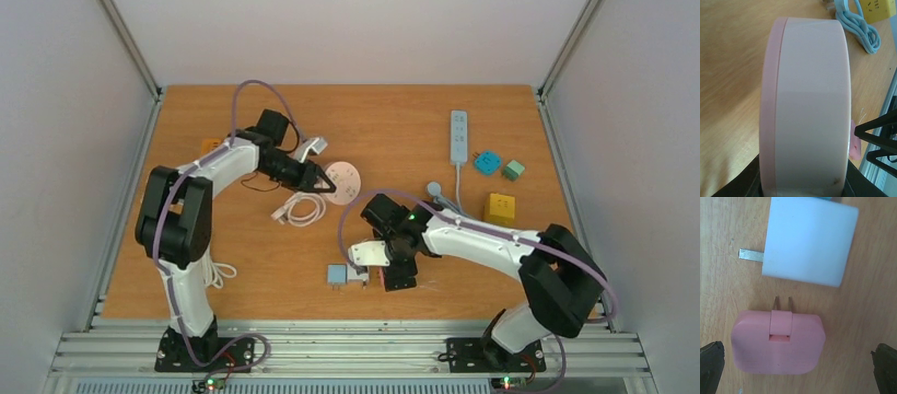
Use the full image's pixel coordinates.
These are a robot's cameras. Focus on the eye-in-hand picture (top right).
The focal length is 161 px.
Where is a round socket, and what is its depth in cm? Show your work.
Position in the image: (805, 107)
Opposite edges: (760, 106), (850, 108)
Apparent span = sqrt((850 - 760)^2 + (108 - 106)^2) = 90 px
Actual span: about 3.3 cm
Distance from the camera = focal length * actual span / apparent span = 161 * 3.3 / 90 = 5.9 cm
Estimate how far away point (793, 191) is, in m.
0.065
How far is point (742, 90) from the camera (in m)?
0.166
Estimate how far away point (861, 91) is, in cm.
36.7
